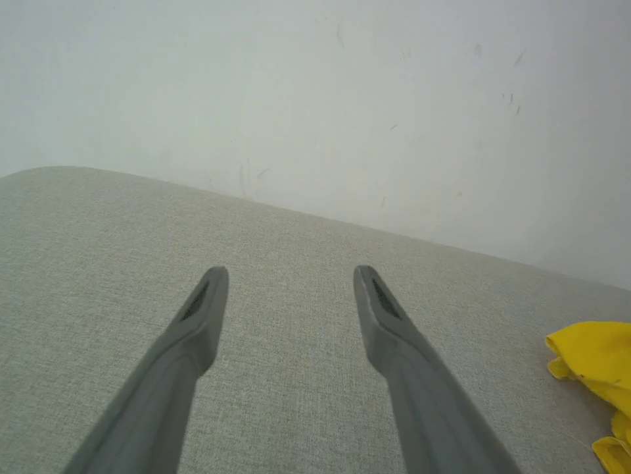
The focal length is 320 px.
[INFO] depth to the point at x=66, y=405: 6.7 inches.
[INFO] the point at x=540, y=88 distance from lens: 19.2 inches.
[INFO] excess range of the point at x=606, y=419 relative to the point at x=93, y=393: 2.6 inches.
